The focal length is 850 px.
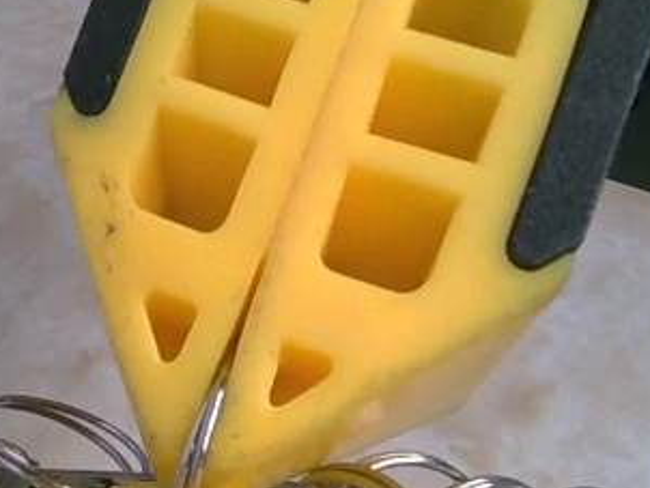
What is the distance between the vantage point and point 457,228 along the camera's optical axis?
0.256 ft

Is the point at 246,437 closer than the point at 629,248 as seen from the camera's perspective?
Yes

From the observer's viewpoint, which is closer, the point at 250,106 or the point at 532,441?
the point at 250,106

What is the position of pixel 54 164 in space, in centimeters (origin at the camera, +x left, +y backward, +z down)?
(17.1, -51.9, -5.1)

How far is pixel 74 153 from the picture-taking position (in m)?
0.080

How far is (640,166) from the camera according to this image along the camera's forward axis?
0.457 feet

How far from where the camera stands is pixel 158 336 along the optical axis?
0.081 m

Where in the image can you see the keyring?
[199,454]

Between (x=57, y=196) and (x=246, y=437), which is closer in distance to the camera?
(x=246, y=437)

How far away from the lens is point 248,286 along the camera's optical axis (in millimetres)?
78

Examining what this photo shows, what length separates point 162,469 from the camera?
0.256 ft

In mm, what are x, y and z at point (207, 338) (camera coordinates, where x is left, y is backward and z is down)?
(11, -77, 9)

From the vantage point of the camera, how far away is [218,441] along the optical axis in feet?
0.251

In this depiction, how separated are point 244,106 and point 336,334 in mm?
23

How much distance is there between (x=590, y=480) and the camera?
395 mm

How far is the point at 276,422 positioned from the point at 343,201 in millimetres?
22

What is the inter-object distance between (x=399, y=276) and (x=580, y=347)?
15.03 inches

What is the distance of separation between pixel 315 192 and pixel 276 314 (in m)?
0.012
